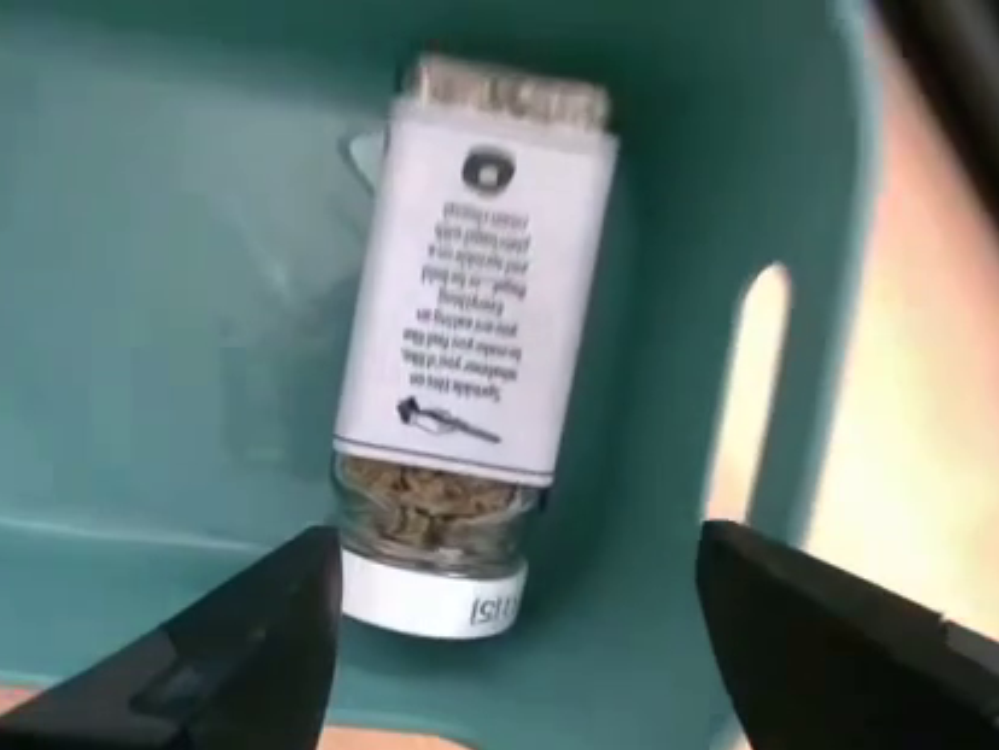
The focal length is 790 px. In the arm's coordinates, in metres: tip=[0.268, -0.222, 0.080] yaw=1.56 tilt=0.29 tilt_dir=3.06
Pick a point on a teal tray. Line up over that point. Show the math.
Teal tray: pixel (18, 201)
Where the gripper would land: (490, 515)
Offset right in the image ≈ -0.106 m
Offset up in the image ≈ 0.067 m
Image right, in the arm's axes = (cos(yaw), sin(yaw)) = (cos(1.56), sin(1.56)) = (0.011, 1.000)
Image up, in the arm's axes = (-sin(yaw), cos(yaw)) = (-1.000, 0.011)
Move = offset right · image right + offset up · image up = -0.106 · (0.011, 1.000) + 0.067 · (-1.000, 0.011) = (-0.068, -0.105) m
New position = tip + move = (0.268, -0.222) + (-0.068, -0.105) = (0.200, -0.327) m
Distance to move = √((-0.068)² + (-0.105)²) = 0.125 m
Lined up to begin with (within 0.02 m)? 0.125 ≥ 0.02, so no
